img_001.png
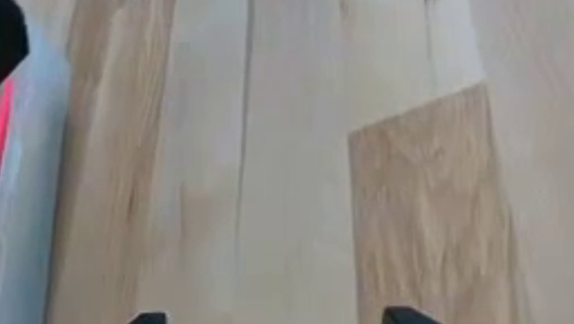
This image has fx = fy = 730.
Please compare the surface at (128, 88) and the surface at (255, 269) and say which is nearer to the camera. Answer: surface at (255, 269)
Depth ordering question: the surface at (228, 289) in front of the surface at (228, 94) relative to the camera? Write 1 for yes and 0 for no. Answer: 1
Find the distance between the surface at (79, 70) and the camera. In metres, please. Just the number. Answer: 0.379
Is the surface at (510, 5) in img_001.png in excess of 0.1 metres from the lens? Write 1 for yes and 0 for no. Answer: 1
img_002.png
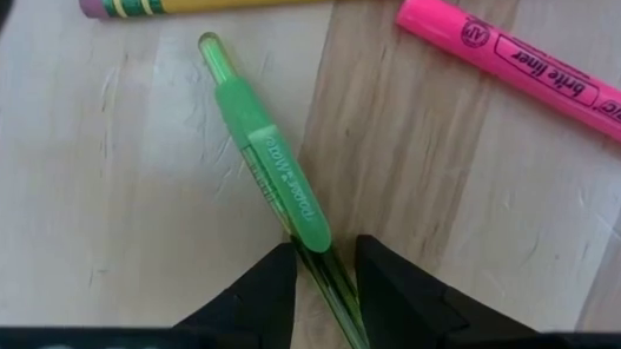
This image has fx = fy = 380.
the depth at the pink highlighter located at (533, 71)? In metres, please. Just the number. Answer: 0.079
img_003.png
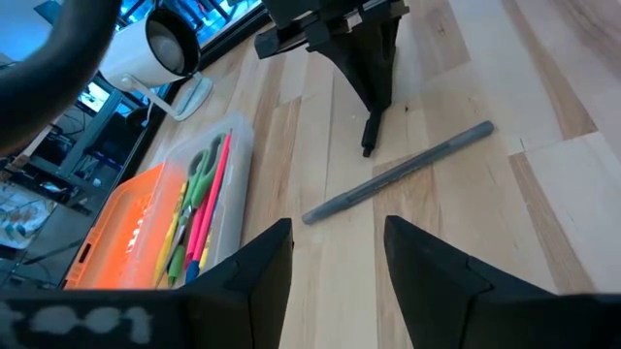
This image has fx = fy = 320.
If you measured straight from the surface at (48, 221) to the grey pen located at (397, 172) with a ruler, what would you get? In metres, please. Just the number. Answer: 3.932
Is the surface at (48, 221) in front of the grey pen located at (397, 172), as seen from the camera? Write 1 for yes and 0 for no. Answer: 0
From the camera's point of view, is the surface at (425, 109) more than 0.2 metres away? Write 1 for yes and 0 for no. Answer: 1
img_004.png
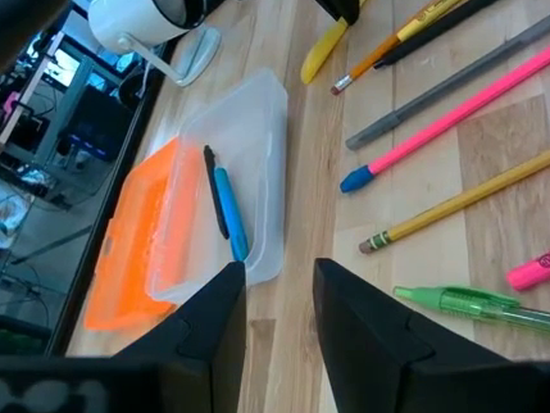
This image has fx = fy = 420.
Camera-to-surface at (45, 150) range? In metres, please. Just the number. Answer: 3.344
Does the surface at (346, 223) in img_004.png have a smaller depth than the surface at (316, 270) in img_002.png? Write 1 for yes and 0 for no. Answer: 0
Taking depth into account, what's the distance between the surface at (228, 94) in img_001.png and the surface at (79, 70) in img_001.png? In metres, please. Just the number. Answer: 0.121
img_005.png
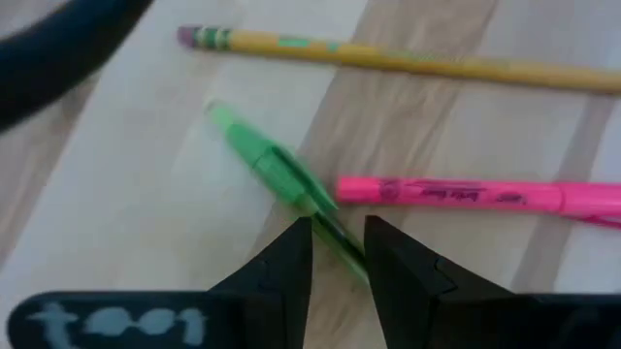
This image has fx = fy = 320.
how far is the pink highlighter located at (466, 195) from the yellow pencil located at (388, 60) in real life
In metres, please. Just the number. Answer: 0.057
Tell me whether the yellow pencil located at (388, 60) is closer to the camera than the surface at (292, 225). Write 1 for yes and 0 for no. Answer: 0
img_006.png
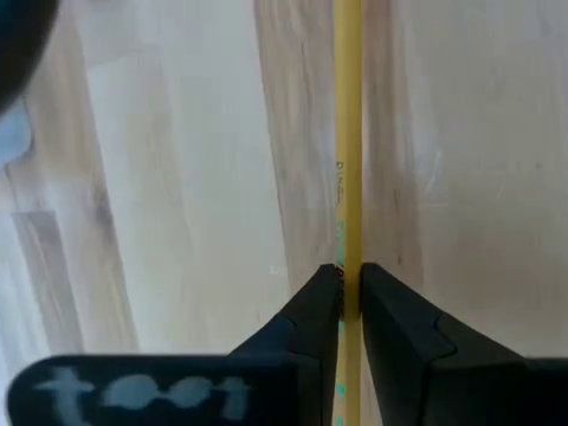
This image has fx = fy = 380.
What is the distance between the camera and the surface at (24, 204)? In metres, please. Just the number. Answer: 0.212
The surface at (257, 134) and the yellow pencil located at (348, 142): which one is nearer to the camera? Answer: yellow pencil located at (348, 142)
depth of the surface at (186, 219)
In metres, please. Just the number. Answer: 0.154
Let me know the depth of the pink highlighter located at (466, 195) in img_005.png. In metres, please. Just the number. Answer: 0.109
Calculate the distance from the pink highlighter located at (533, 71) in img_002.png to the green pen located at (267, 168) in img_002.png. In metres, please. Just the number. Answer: 0.057
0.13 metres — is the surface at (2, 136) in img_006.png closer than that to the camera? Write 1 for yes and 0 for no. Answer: 0
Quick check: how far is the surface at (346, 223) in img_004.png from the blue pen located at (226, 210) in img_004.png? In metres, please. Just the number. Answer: 0.121
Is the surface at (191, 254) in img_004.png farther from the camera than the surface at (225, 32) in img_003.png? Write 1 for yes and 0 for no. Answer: 0
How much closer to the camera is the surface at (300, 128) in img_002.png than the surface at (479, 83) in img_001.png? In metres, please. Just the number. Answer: 0.150
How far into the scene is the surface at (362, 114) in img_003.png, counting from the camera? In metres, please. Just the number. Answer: 0.293
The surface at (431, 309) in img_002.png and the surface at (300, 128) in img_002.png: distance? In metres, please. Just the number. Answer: 0.043
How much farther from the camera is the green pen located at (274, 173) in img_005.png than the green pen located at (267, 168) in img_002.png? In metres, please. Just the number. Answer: 0.034
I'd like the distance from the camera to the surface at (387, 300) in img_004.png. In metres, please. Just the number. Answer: 0.081
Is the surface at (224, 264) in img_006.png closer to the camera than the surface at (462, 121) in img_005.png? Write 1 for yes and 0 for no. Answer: 0
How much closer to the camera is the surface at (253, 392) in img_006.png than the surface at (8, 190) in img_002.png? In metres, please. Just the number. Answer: 0.053
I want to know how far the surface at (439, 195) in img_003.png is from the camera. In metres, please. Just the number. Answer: 0.203
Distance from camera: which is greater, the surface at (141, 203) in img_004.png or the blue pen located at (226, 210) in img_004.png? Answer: surface at (141, 203) in img_004.png
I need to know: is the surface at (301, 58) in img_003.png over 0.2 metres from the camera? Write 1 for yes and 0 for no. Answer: 1
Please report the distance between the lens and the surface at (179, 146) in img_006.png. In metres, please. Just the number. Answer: 0.149
